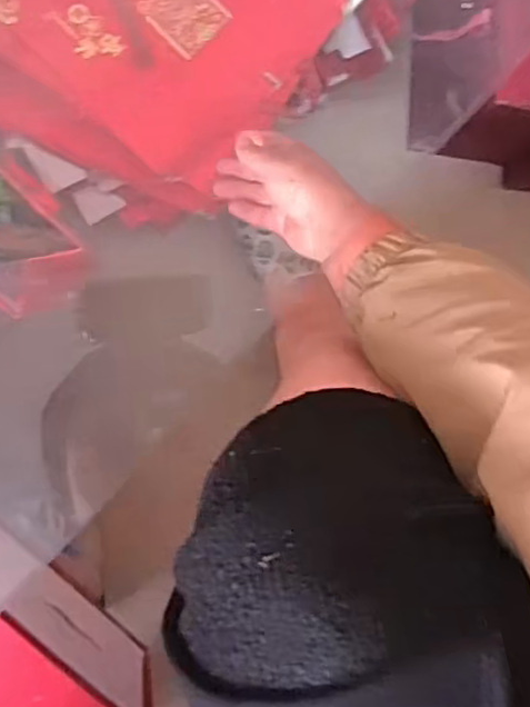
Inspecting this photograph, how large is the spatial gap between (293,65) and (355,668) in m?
0.54

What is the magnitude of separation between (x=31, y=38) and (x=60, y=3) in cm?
4.2

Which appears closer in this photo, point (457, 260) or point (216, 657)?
point (216, 657)

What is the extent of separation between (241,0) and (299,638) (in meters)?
0.56

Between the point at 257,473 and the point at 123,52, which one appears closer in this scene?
the point at 257,473

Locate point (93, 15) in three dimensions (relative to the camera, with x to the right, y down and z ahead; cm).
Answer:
(-15.9, -31.4, 58.5)

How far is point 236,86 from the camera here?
622mm

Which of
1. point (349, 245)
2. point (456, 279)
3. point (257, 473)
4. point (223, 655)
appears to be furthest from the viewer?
point (349, 245)

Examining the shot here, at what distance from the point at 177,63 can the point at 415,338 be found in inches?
15.46

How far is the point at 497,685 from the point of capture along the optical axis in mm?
257

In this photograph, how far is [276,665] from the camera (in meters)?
0.27

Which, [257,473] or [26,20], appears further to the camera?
[26,20]

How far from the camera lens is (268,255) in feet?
2.27

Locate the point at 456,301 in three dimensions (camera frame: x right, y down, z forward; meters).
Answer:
(0.101, -0.029, 0.367)

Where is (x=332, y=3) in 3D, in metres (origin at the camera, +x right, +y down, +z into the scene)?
(0.067, -0.341, 0.626)

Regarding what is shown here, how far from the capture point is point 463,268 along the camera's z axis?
38.3cm

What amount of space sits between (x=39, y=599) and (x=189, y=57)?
47.6 centimetres

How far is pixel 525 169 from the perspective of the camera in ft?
2.47

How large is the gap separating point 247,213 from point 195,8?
0.21m

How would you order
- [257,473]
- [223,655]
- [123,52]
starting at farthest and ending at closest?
[123,52], [257,473], [223,655]

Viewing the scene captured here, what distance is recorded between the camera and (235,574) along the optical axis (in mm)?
292

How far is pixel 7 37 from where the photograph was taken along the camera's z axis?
572 millimetres

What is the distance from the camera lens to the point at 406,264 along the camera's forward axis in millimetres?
401
